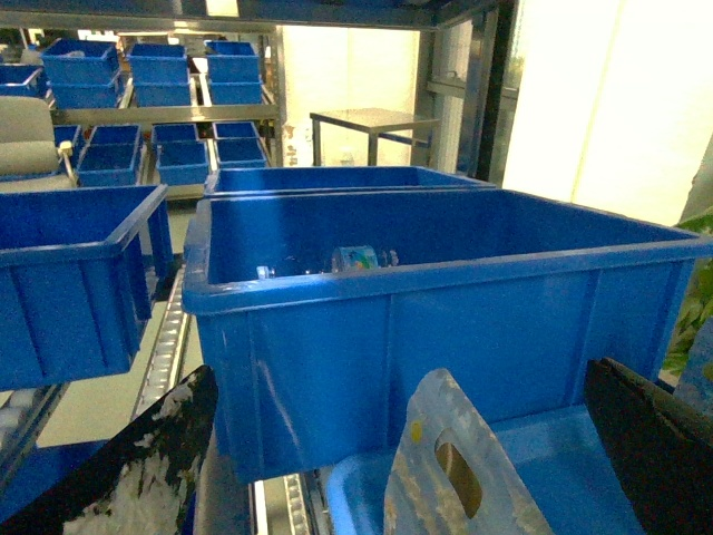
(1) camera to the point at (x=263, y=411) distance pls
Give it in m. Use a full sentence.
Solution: Measured from the camera, the point at (x=263, y=411) is 0.321 metres away.
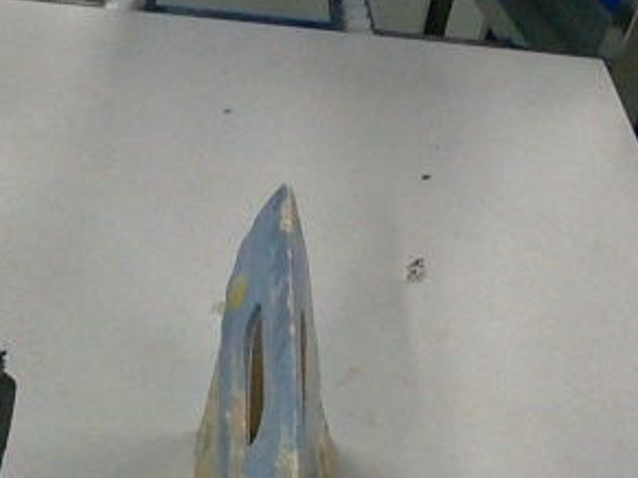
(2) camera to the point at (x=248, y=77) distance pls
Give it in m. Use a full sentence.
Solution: Measured from the camera, the point at (x=248, y=77) is 0.576 metres away.
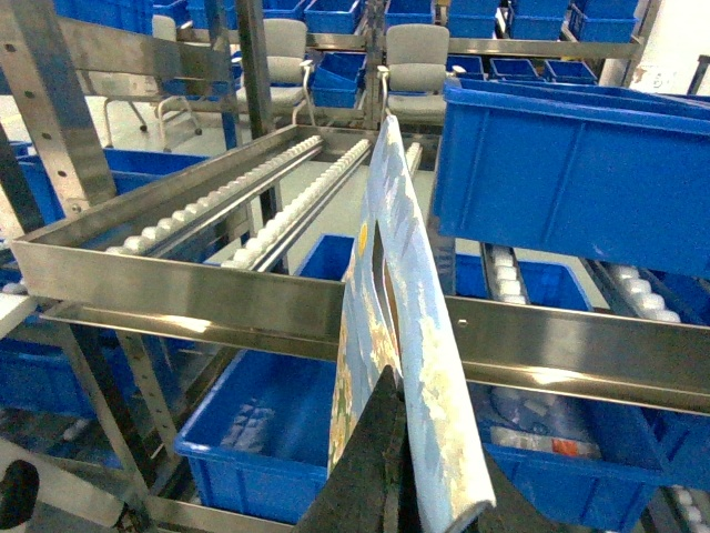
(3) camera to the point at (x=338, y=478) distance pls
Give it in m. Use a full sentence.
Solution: Measured from the camera, the point at (x=338, y=478) is 0.066 metres away.
